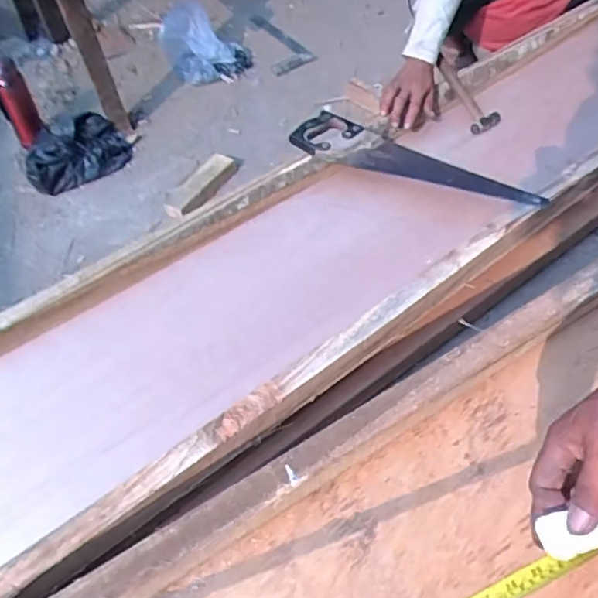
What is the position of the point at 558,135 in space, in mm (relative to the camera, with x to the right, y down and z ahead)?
(569, -357, 1237)

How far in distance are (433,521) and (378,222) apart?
1.917 ft

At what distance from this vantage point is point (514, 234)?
3.347 ft

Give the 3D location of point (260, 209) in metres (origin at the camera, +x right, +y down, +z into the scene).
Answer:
(-0.074, -0.171, 1.079)

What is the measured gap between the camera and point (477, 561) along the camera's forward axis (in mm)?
586

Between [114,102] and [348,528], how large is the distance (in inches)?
50.91

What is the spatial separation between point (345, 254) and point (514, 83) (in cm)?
65.0

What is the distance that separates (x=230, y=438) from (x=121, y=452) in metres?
0.193

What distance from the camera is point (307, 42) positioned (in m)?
1.820

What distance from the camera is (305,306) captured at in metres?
0.969

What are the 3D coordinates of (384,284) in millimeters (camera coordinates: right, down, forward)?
(151, -26, 1000)

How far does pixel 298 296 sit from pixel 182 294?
7.93 inches

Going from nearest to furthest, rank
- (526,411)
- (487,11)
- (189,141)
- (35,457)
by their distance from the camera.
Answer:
(526,411) → (35,457) → (487,11) → (189,141)

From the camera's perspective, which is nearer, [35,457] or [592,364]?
[592,364]

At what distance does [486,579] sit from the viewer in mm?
576

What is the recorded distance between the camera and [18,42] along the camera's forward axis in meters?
1.817

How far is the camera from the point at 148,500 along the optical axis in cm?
72.4

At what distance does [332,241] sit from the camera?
103.9 centimetres

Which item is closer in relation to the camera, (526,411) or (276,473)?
(276,473)

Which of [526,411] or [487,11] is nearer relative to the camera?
[526,411]

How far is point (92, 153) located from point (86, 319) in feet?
2.247

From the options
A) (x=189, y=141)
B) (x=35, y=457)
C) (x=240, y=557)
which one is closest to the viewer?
(x=240, y=557)

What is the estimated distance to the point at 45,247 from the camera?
1312mm
